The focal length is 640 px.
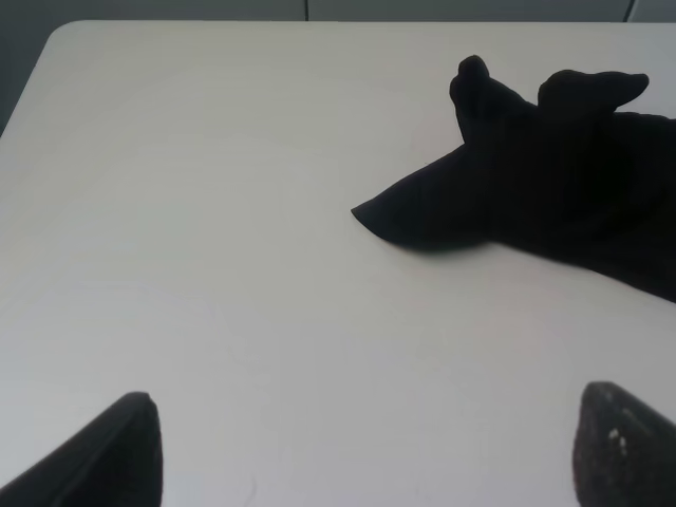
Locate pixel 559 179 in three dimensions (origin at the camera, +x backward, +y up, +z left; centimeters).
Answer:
(-47.4, 5.2, -16.3)

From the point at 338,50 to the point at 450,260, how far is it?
0.908ft

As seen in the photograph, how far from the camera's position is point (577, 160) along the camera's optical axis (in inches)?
18.55

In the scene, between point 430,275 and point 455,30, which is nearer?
point 430,275

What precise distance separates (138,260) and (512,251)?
0.904ft

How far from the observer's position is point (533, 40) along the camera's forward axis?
652mm

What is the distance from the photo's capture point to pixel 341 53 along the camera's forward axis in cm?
63.6

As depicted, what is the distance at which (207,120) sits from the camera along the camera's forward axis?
57.0cm

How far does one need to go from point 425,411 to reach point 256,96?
33.5cm

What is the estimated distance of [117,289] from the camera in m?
0.454

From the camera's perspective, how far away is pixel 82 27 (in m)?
0.661

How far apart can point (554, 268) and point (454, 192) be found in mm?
91

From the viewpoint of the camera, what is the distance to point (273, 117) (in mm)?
574

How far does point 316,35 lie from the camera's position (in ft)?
2.150

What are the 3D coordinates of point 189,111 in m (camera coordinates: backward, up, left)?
(-0.578, 0.124, 0.132)

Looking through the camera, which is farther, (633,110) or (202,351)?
(633,110)

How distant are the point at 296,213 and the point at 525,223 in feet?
0.568

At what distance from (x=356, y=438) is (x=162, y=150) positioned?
0.299 metres

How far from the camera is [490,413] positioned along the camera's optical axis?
399mm

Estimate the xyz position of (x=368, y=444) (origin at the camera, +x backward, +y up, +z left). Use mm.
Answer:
(-385, -116, -18)

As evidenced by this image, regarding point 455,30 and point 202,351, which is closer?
point 202,351
